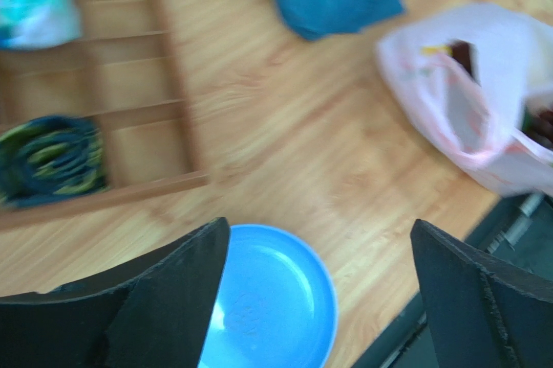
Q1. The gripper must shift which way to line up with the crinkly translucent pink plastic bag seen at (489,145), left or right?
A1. right

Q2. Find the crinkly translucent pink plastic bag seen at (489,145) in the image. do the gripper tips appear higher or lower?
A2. lower

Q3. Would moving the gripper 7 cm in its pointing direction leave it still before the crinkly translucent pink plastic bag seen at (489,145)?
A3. yep

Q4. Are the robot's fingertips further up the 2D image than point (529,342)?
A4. yep

